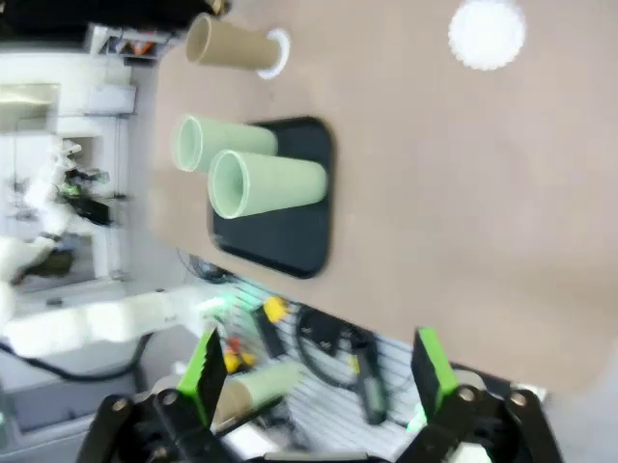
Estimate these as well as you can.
[request] Check if the coaster at (x=285, y=47) is closer to camera than the surface at (x=169, y=267). True or false?
[reply] True.
[request] camera distance: the surface at (x=310, y=194) less than the surface at (x=346, y=353)? True or false?
[reply] True.
[request] Let me check the distance from the surface at (x=334, y=51) to the coaster at (x=285, y=47). Measure in cm.
[reply] 12.0
[request] What is the distance between the surface at (x=503, y=75) and the surface at (x=136, y=251), measured point to point? Measure in cm.
[reply] 397.3
[request] ok so the surface at (x=503, y=75) and the surface at (x=334, y=51), which one is further away from the camera in this shot
[reply] surface at (x=334, y=51)
[request] Find the depth of the surface at (x=136, y=251). Measure in cm.
[reply] 363.4
[request] how far the surface at (x=346, y=353) from the surface at (x=169, y=267)
Measure in cm.
[reply] 265.2
